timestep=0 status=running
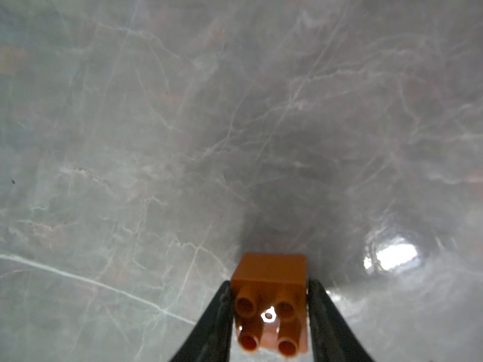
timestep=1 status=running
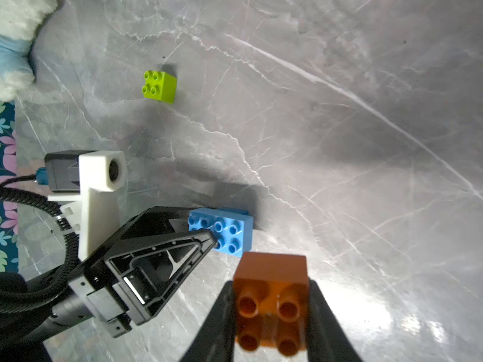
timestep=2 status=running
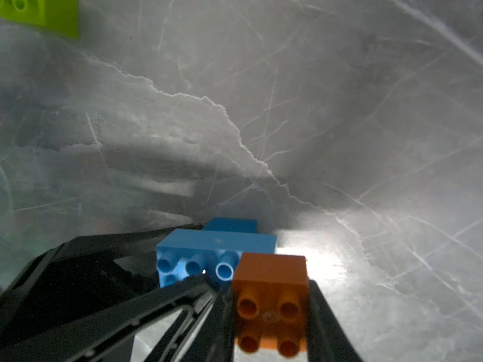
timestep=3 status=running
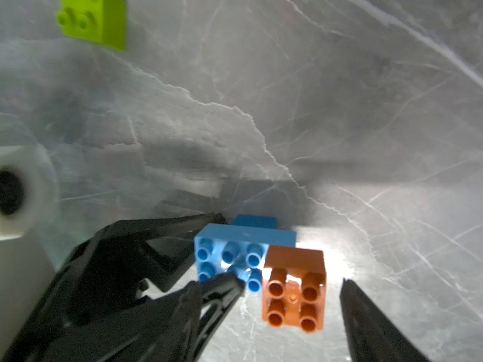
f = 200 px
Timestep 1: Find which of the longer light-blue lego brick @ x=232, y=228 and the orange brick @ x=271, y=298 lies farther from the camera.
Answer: the longer light-blue lego brick
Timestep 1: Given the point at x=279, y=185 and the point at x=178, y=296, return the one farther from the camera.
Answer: I'd go with the point at x=178, y=296.
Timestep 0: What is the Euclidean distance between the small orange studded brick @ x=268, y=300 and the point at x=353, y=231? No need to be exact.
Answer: Approximately 5 centimetres.
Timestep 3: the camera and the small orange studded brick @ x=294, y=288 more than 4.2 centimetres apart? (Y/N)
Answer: Y
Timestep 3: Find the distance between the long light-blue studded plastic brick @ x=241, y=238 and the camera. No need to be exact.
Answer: Roughly 13 centimetres from the viewpoint.
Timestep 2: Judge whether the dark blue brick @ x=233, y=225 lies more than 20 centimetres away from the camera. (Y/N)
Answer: N
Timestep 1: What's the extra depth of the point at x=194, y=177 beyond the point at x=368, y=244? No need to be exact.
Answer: The gap is 10 centimetres.
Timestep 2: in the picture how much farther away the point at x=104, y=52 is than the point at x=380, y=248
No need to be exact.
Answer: About 2 centimetres further away.
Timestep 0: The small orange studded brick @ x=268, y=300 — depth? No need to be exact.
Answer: Somewhere near 8 centimetres.
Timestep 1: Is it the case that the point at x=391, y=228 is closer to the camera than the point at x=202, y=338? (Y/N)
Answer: N
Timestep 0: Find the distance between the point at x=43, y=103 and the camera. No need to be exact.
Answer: It's 13 centimetres away.
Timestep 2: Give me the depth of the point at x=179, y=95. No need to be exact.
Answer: I'd estimate 13 centimetres.
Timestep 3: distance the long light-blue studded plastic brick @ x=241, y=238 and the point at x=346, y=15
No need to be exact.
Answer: Straight line: 14 centimetres.
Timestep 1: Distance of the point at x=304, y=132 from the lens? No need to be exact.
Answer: That's 19 centimetres.
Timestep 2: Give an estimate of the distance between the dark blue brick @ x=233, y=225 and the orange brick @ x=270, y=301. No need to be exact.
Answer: It comes to 6 centimetres.
